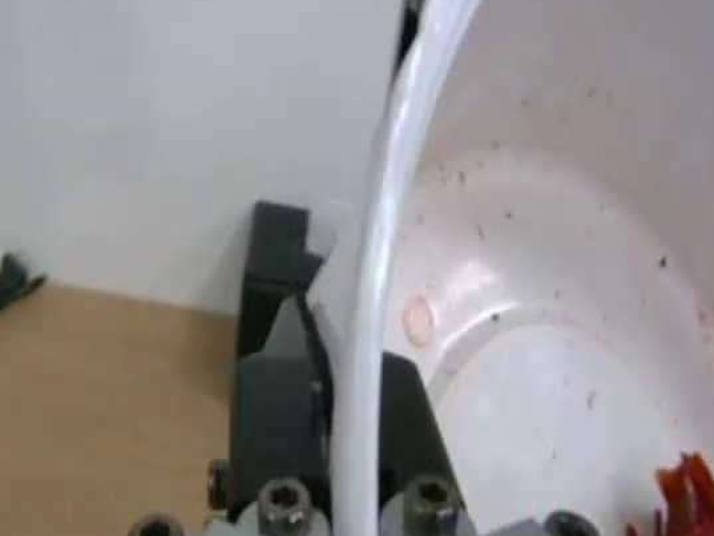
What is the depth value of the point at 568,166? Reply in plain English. I'd estimate 22.1 centimetres.
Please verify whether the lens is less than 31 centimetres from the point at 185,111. No
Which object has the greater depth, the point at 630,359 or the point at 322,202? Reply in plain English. The point at 322,202 lies farther out.
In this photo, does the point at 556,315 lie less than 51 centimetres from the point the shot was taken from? Yes
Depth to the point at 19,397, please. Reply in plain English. It's 48.3 centimetres away.
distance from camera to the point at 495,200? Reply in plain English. The point at 495,200 sits about 21.5 centimetres away.
